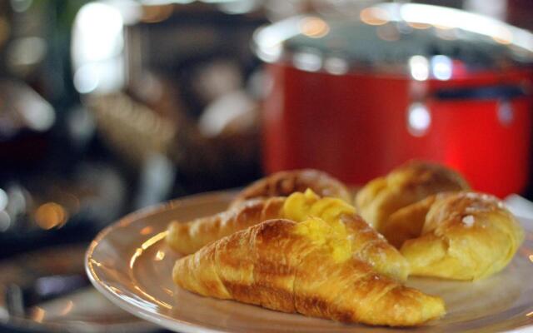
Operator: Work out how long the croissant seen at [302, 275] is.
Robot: ~125 millimeters
